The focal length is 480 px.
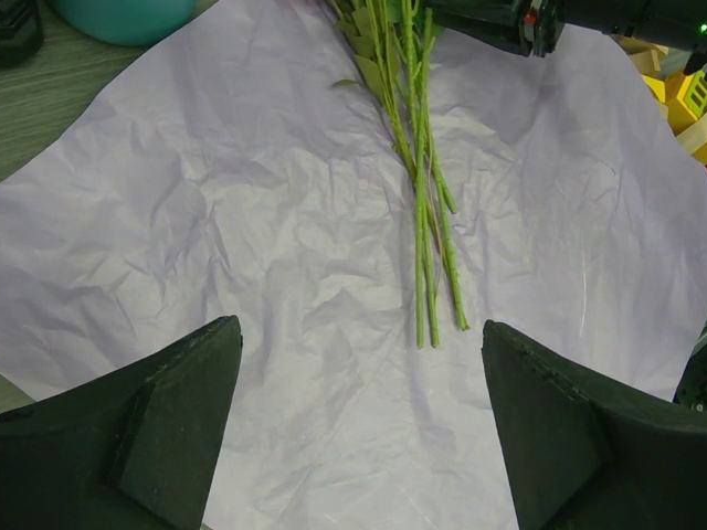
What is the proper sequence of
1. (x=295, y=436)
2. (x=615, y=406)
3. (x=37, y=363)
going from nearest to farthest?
(x=615, y=406) → (x=37, y=363) → (x=295, y=436)

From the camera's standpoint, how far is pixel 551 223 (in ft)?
1.445

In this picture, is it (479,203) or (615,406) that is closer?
(615,406)

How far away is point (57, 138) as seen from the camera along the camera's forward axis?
0.316 meters

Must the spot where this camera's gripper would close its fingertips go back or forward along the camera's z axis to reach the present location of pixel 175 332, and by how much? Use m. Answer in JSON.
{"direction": "forward", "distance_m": 0.171}

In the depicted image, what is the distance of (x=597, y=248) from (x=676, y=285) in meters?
0.105

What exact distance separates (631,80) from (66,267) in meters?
0.526

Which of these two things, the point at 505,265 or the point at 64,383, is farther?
the point at 505,265

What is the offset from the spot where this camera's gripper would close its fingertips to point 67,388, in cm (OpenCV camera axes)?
(-16.2, 5.1, 12.2)

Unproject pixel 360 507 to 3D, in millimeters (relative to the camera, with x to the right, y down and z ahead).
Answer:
(5, 177, 345)

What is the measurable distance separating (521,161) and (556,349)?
17.6 centimetres

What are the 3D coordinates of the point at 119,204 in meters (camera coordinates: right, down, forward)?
(-0.152, -0.039, 0.314)

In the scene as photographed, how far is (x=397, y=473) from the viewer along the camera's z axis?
0.360 meters

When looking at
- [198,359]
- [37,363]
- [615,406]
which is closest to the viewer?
[615,406]

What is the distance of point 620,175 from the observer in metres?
0.461

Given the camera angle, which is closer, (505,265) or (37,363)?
(37,363)

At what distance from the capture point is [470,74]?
1.426 ft

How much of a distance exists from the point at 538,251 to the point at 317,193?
0.214 metres

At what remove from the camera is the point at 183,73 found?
327 mm

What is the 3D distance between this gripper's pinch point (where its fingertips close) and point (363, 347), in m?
0.223

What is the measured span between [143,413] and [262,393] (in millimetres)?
261

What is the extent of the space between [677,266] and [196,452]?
0.522 m

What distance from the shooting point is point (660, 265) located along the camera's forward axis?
0.469 meters

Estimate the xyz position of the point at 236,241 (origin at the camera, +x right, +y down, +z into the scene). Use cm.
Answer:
(-8.2, -1.7, 33.9)

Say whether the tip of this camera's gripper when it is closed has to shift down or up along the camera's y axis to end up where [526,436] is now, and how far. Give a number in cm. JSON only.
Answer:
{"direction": "down", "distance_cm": 2.0}

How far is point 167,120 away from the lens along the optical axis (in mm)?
316

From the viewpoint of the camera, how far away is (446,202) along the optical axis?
41.1cm
